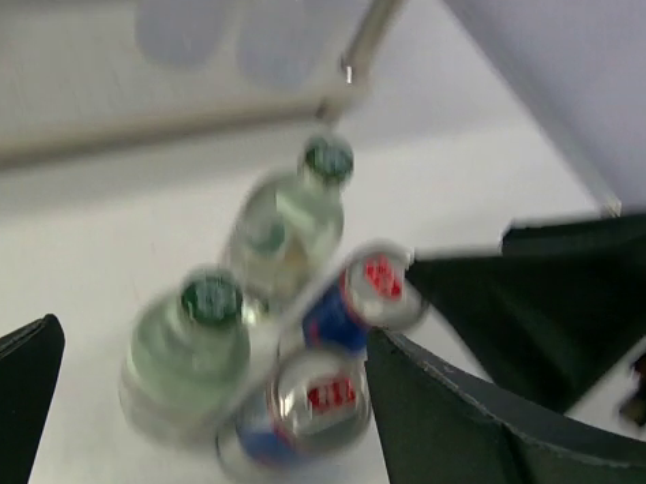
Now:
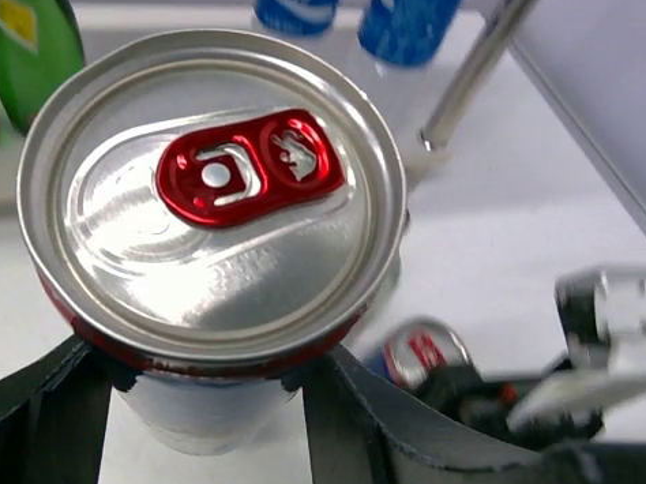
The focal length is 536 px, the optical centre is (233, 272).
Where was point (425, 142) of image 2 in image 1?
[347, 69]
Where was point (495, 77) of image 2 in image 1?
[411, 3]
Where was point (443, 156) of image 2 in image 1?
[364, 86]
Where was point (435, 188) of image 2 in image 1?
[358, 124]
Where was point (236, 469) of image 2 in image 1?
[178, 450]
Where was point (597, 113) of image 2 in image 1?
[507, 36]
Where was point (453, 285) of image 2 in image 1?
[384, 225]
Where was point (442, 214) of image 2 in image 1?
[367, 151]
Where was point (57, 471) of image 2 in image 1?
on the gripper
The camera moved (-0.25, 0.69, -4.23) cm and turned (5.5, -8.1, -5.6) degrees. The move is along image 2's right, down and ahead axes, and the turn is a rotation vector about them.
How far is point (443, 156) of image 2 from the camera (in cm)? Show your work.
In image 1: (364, 86)
Lens distortion: small
Without the rotation = (364, 86) rotated by (-5.5, 8.1, 5.6) degrees = (459, 152)
Shift in x = 459 - 443 = 16 px
Pixels from centre = 459 - 233 = 226 px
Depth = (focal length * move right - pixels from centre * move ahead) / shift = (536 * (-0.25) - 226 * (-4.23)) / 16 = (-134 - (-955.98)) / 16 = 821.98 / 16 = 51.4 cm
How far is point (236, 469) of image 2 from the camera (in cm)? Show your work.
In image 1: (178, 450)
Lens distortion: small
Without the rotation = (178, 450) rotated by (-5.5, 8.1, 5.6) degrees = (233, 505)
Shift in y = 505 - 469 = 36 px
Pixels from centre = 505 - 272 = 233 px
Depth = (focal length * move down - pixels from centre * move ahead) / shift = (536 * 0.69 - 233 * (-4.23)) / 36 = (369.84 - (-985.59)) / 36 = 1355.43 / 36 = 37.7 cm
